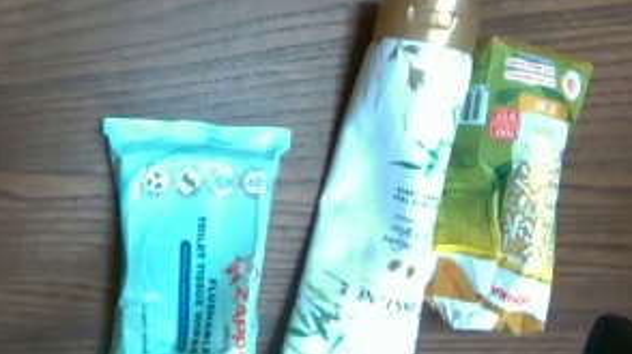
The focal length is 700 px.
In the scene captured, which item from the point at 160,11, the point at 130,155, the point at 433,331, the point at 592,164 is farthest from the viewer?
the point at 592,164

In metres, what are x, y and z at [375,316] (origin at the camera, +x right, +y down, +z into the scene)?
(0.025, 0.062, 0.330)

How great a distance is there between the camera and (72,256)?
0.321 meters

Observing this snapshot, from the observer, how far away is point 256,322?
1.042ft

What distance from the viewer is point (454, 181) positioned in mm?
342

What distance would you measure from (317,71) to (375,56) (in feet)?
0.118

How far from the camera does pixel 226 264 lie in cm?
31.8

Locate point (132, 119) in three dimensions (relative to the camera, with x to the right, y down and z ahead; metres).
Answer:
(-0.089, -0.028, 0.328)

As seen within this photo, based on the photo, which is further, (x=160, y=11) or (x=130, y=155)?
(x=160, y=11)

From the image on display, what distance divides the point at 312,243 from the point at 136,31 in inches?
5.26

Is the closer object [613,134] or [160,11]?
[160,11]

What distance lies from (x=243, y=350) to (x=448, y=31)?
169 millimetres

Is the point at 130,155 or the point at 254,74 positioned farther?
the point at 254,74

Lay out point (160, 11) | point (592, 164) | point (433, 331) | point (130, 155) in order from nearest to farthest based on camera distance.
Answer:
point (130, 155)
point (160, 11)
point (433, 331)
point (592, 164)

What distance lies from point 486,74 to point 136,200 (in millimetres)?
173

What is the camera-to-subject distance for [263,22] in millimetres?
348

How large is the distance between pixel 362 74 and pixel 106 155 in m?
0.129

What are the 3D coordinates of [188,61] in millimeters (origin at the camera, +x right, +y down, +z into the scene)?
(-63, -57, 336)

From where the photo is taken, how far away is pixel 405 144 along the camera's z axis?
32.5 centimetres

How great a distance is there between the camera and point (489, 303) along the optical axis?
1.130ft

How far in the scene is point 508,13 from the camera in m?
0.389

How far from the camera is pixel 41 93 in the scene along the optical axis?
0.315m

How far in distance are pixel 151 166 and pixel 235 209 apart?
43 millimetres
